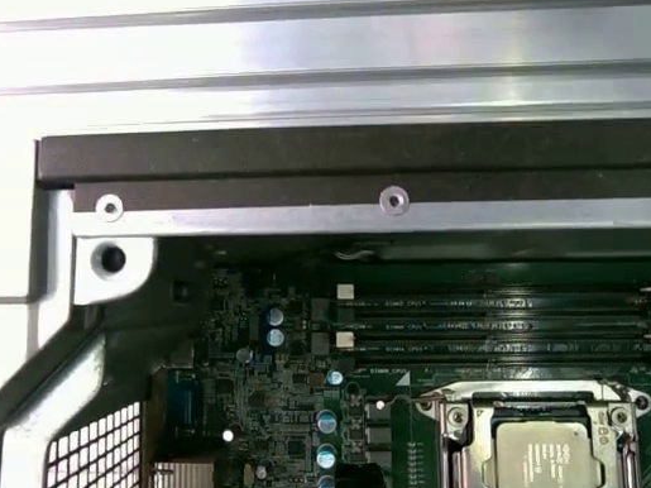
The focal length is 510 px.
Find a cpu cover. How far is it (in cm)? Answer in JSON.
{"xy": [474, 477], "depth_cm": 21.3}
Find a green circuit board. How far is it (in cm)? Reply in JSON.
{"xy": [266, 438], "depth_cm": 22.7}
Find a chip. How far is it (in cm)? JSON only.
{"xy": [555, 472], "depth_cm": 21.0}
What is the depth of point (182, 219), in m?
0.088
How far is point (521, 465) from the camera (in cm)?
21.1
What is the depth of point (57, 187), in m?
0.091
